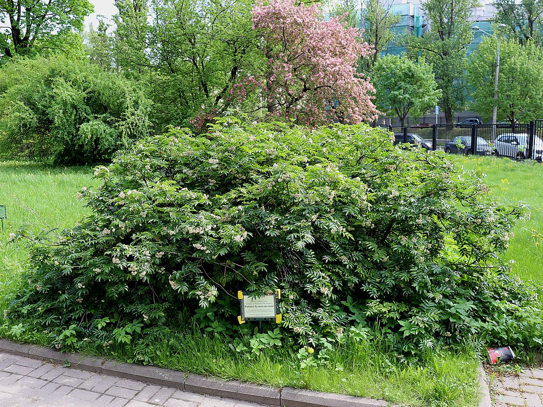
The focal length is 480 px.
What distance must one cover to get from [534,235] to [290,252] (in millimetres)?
4698

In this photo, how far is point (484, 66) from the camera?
3757 cm

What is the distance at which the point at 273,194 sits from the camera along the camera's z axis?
176 inches

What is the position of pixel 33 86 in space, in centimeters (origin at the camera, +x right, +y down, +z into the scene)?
(-869, -429, 1742)

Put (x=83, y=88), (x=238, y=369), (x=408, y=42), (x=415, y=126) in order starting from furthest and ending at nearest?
(x=408, y=42)
(x=415, y=126)
(x=83, y=88)
(x=238, y=369)

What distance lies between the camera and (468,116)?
57.8m

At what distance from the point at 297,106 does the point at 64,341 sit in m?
14.0

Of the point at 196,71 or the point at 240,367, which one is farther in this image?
the point at 196,71

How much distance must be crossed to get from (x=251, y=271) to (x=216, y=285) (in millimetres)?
398

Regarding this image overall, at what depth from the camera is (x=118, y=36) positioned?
20.1m

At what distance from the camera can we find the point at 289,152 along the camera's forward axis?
16.8ft

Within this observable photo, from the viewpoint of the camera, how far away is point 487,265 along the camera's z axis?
4.84 meters

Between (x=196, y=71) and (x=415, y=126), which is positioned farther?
(x=415, y=126)

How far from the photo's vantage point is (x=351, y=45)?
1812cm

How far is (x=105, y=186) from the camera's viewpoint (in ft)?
17.4

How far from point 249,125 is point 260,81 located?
12135 mm

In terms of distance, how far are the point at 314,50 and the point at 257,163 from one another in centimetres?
1304

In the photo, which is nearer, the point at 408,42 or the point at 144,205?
the point at 144,205

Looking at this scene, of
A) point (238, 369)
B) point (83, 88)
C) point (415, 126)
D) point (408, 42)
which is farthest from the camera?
point (408, 42)

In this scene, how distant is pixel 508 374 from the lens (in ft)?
13.4

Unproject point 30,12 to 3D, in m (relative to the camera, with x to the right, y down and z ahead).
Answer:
(-15.46, -12.21, 30.51)

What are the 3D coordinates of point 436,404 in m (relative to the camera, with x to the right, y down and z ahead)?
(1.17, 1.43, 3.44)

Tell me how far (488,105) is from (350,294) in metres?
37.5
